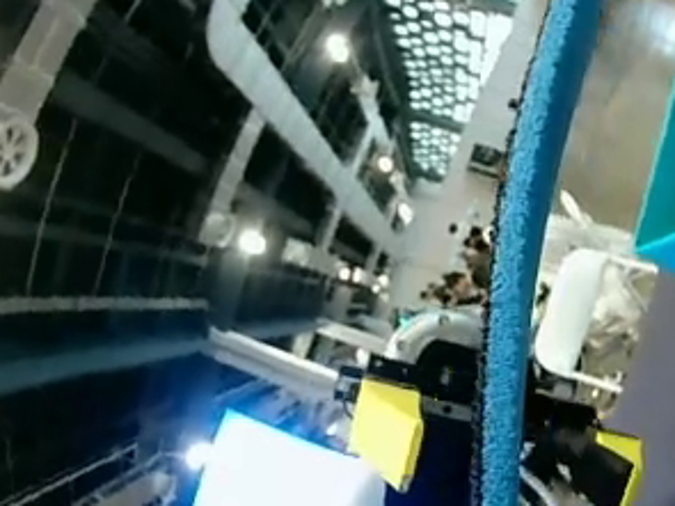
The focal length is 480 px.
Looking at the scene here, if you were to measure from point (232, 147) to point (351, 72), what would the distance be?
2666 millimetres

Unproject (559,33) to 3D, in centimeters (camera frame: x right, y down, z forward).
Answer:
(3.0, -3.4, 6.2)

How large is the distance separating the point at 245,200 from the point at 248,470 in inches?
231.35

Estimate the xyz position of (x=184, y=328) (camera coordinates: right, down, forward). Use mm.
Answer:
(-2222, 948, 6579)

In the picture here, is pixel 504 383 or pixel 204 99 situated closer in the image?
pixel 504 383

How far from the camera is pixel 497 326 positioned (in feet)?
0.224

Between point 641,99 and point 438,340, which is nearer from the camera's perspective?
point 438,340

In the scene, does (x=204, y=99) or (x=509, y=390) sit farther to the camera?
(x=204, y=99)

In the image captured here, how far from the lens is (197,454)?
6.731 meters

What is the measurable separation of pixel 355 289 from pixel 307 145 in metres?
2.428

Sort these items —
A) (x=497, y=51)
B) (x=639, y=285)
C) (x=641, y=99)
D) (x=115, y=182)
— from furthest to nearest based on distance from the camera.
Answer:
1. (x=497, y=51)
2. (x=115, y=182)
3. (x=641, y=99)
4. (x=639, y=285)

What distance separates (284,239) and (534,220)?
25.779 ft

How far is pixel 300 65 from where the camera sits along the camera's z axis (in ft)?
23.522

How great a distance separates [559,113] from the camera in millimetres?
63

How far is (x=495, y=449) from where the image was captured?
0.067 metres

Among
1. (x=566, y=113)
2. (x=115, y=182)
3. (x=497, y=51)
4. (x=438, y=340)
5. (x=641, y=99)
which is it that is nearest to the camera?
(x=566, y=113)

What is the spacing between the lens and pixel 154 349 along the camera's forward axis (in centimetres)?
608.8

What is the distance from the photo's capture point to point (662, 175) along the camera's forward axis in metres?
0.532

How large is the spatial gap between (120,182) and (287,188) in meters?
3.236

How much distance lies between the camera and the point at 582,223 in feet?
6.146

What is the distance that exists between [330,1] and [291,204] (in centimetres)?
332.5

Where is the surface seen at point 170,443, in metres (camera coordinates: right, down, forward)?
(-2.640, 2.565, 6.482)

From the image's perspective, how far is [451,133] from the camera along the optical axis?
7.844 meters
